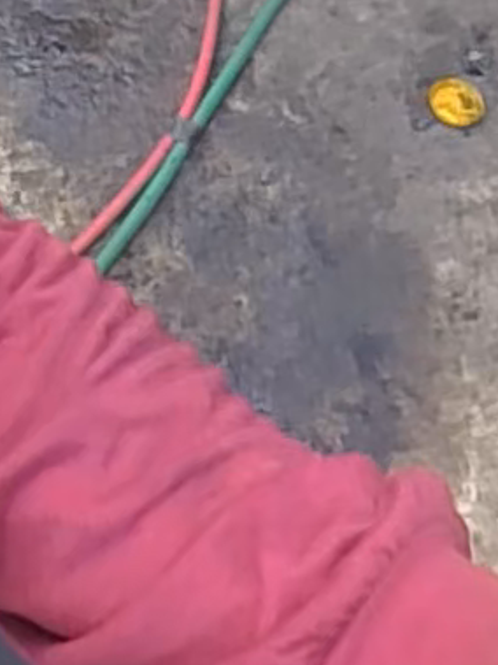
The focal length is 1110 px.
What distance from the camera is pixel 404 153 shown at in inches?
40.92

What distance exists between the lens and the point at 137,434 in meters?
0.31

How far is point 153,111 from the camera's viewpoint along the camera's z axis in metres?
1.01

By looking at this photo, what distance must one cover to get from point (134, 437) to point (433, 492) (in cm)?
8.0

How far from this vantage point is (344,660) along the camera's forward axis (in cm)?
28.0

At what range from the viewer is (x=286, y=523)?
0.29m

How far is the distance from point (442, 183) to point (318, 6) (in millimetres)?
222

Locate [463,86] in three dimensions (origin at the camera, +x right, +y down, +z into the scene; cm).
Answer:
(20.3, -23.4, 105.8)

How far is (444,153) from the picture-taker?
1.04 metres

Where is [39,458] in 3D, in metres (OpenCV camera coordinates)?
(-0.058, 0.035, 0.308)

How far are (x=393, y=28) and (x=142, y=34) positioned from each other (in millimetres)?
249

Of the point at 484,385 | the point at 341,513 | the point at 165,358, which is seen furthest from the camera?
the point at 484,385

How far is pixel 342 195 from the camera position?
1.01 meters

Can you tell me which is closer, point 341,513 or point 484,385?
point 341,513

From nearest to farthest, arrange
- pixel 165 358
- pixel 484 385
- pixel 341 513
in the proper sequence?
pixel 341 513
pixel 165 358
pixel 484 385

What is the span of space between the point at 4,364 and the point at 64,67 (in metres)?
0.76

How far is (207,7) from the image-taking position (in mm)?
1050

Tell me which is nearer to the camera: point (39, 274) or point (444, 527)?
point (444, 527)

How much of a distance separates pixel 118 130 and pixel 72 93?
2.33 inches

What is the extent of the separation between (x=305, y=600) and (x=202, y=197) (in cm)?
73.6

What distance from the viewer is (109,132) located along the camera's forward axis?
999 millimetres

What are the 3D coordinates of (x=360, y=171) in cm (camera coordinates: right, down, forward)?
(10.2, -15.0, 103.0)
